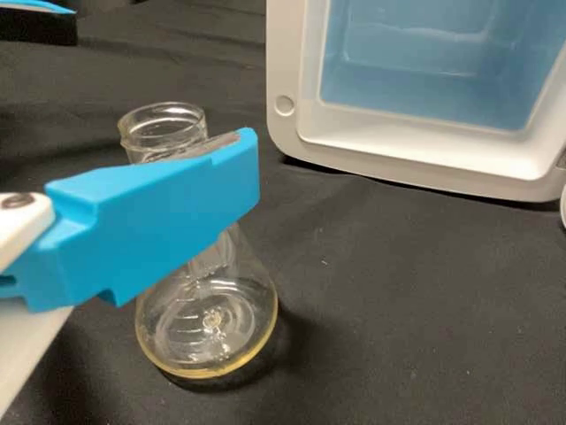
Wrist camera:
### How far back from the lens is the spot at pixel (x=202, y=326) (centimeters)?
That's 22.1 cm.

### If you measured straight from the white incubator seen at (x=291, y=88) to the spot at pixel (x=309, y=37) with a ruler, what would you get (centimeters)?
Looks like 4.2 cm.

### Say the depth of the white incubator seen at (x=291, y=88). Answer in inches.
Its depth is about 13.0 in.

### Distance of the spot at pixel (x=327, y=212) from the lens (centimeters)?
Roughly 33.0 cm from the viewpoint.

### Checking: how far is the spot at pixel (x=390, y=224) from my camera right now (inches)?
That's 12.6 in.

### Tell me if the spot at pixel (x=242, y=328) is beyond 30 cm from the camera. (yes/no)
no

